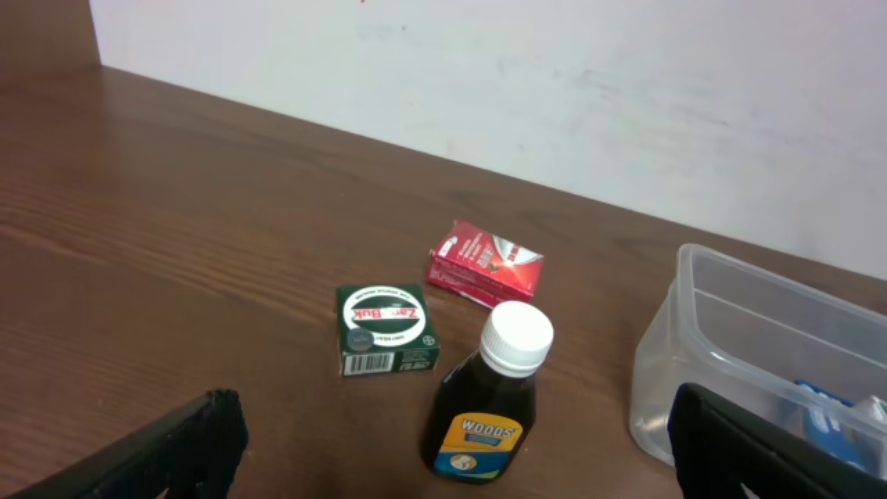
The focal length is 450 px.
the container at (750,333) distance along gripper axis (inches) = 7.2
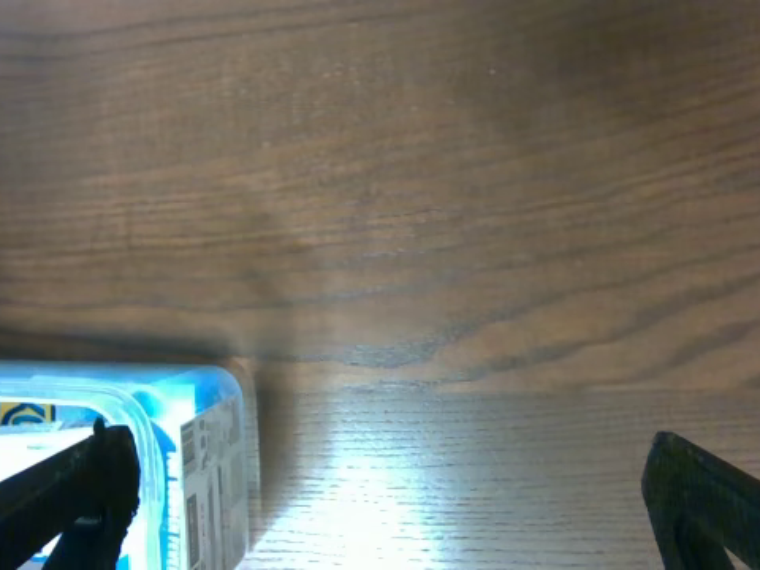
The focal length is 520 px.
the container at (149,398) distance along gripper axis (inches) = 4.2
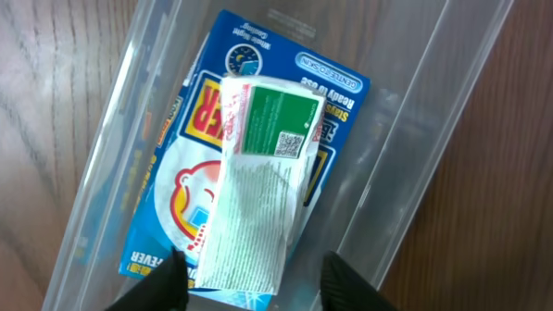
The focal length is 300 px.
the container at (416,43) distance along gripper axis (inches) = 6.5
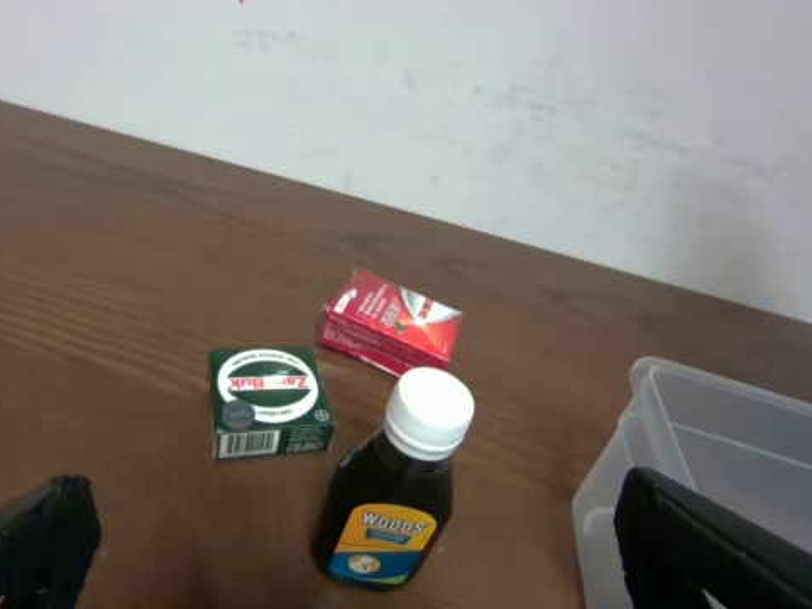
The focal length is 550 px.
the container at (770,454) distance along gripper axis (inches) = 6.8
